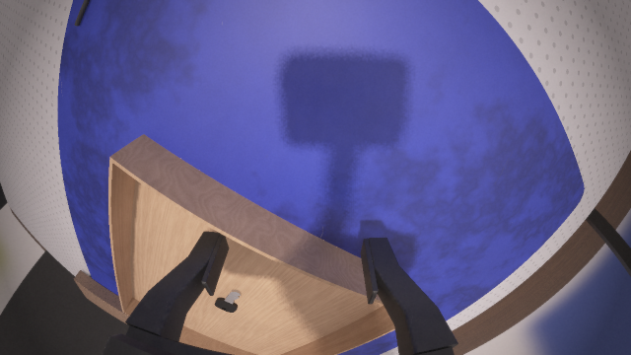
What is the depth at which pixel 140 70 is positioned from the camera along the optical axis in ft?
0.28

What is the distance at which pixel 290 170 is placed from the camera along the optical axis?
11.1cm

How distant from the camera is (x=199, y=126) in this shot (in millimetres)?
101

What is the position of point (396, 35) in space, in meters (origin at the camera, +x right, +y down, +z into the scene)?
(0.032, -0.056, 0.078)

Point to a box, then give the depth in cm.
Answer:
(101, 295), 20.4 cm

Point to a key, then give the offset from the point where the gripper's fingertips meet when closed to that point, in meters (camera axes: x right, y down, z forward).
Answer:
(229,302), offset (-0.061, 0.071, 0.061)

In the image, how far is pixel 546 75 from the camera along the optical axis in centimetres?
7.7

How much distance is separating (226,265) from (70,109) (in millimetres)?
157

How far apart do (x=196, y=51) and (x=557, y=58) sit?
186 millimetres

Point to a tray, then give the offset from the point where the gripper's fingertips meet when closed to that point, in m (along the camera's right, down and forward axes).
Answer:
(264, 285), offset (-0.026, 0.046, 0.048)

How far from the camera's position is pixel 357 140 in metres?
0.10

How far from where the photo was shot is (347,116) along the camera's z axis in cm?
9.7

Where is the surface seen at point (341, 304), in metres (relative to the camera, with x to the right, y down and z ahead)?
(0.020, 0.097, 0.165)

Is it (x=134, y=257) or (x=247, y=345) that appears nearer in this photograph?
(x=134, y=257)

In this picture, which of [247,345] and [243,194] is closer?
[243,194]

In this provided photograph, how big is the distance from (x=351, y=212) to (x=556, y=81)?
5.75 inches

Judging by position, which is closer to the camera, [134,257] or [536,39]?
[536,39]

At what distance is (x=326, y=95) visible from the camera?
0.09 metres

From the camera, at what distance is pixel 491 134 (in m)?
0.10
